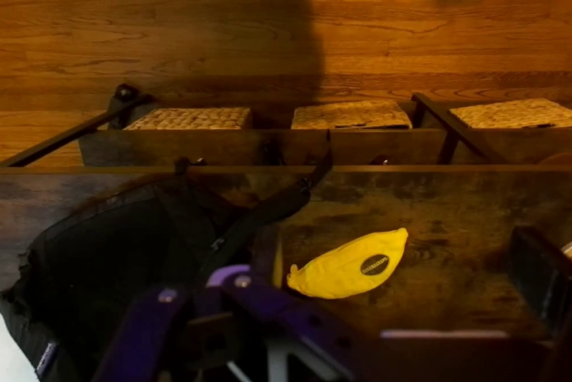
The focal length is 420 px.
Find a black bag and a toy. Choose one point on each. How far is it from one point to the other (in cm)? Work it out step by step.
Black bag: pixel (115, 247), depth ≈ 63.6 cm
Toy: pixel (333, 270), depth ≈ 69.4 cm
Difference across the image ≈ 33.3 cm
Depth difference = 69.4 - 63.6 = 5.8 cm
Total distance = sqrt(difference across the image^2 + depth difference^2) = sqrt(33.3^2 + 5.8^2) = 33.8 cm
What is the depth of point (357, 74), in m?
1.36
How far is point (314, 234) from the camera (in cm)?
71.6
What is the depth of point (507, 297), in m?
0.77
